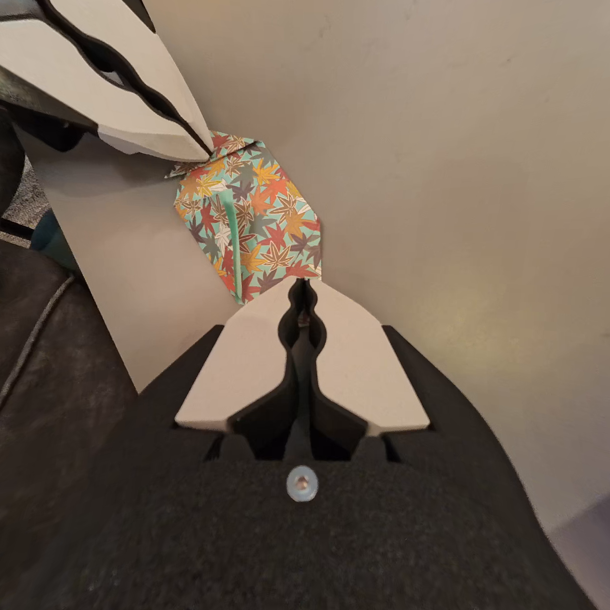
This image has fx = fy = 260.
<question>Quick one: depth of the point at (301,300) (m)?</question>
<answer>0.13 m</answer>
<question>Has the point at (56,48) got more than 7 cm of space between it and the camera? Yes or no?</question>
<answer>Yes</answer>
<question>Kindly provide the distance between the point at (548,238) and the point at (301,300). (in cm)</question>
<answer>13 cm</answer>
